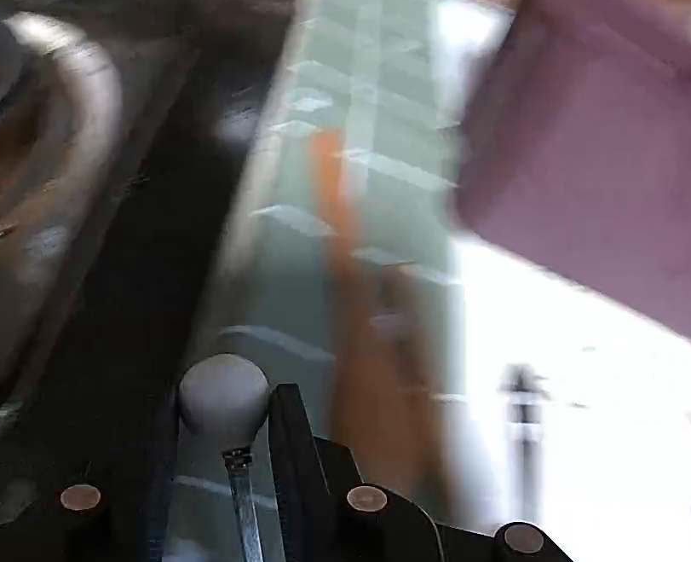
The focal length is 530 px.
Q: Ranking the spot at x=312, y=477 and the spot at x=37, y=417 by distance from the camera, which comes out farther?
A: The farther one is the spot at x=37, y=417.
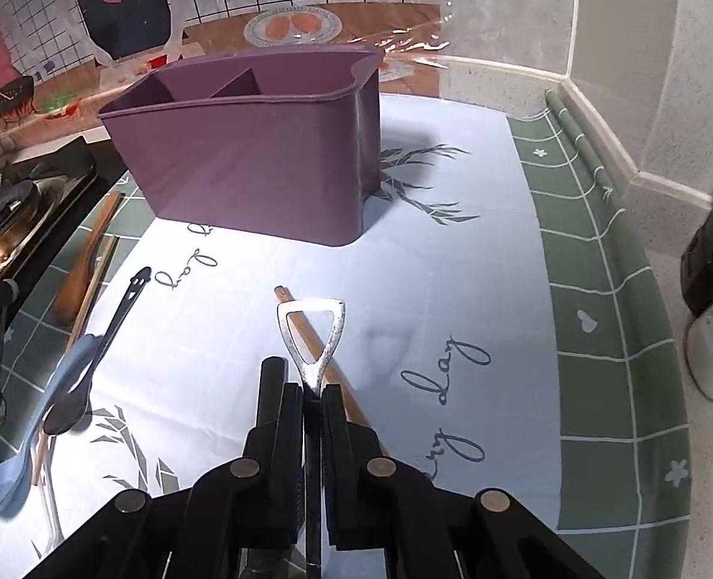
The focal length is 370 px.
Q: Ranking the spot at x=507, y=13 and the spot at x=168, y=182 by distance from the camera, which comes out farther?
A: The farther one is the spot at x=507, y=13.
